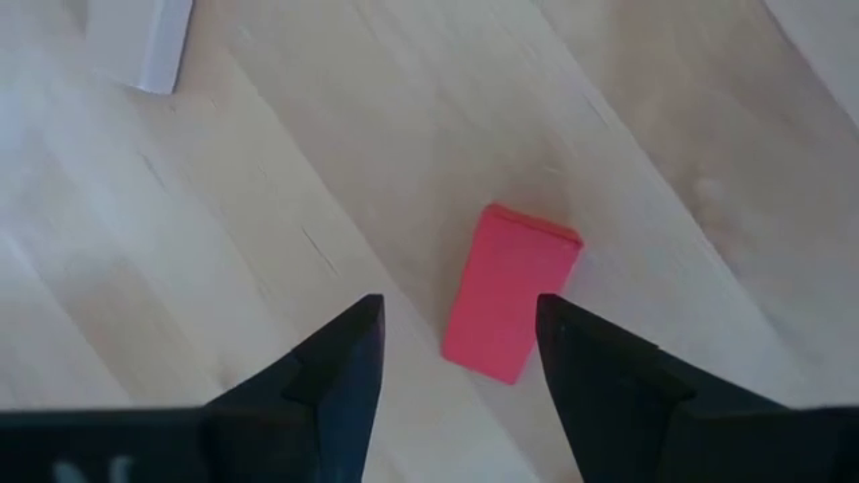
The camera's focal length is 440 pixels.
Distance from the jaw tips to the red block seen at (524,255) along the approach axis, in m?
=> 0.029 meters.
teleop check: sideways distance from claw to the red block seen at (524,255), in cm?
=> Right 1.9 centimeters.
